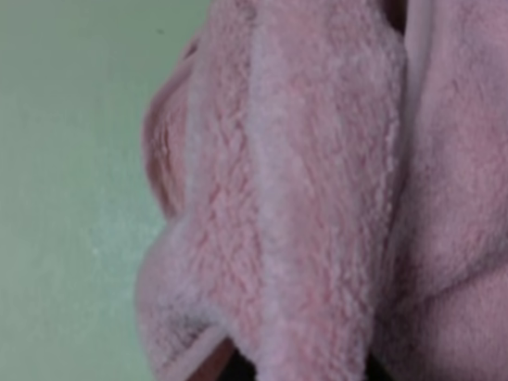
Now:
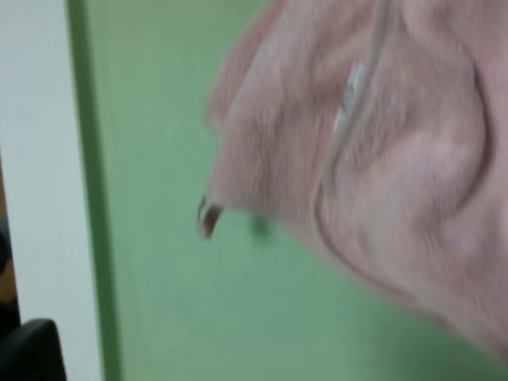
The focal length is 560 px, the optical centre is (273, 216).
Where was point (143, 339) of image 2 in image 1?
out of view
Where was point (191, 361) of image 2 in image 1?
out of view
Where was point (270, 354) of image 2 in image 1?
out of view
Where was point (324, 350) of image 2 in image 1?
out of view
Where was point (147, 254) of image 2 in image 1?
out of view
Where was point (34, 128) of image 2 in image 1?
out of view
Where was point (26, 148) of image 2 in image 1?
out of view
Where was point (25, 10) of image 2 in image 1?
out of view
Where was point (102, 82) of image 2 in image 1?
out of view
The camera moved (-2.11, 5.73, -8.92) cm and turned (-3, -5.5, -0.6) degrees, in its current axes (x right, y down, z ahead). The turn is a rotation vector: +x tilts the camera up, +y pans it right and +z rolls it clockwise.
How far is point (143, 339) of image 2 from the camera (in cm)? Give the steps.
Same point in image 1: out of view, so can't triangulate
Estimated depth ≈ 32.0 cm
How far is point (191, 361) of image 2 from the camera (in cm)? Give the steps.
Same point in image 1: out of view, so can't triangulate
Estimated depth ≈ 31.4 cm
